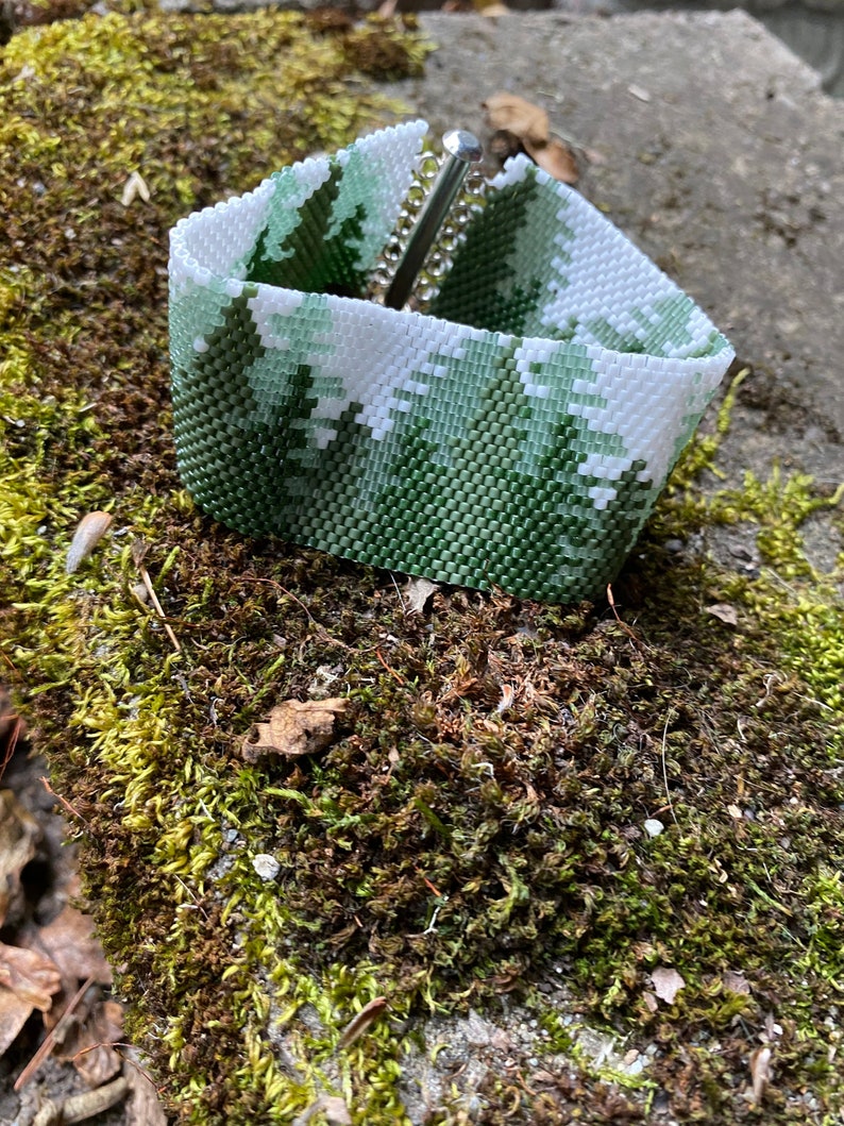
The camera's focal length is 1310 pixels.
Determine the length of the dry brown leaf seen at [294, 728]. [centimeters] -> I'd guess 1.4 centimeters.
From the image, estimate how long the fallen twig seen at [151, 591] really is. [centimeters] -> I'd put the fallen twig seen at [151, 591] at 1.5 centimeters.
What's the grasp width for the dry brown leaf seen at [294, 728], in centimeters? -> Looks like 0.7 centimeters.
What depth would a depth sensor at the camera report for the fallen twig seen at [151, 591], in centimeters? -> Its depth is about 16.3 centimeters.
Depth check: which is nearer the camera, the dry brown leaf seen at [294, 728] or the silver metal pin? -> Going with the dry brown leaf.
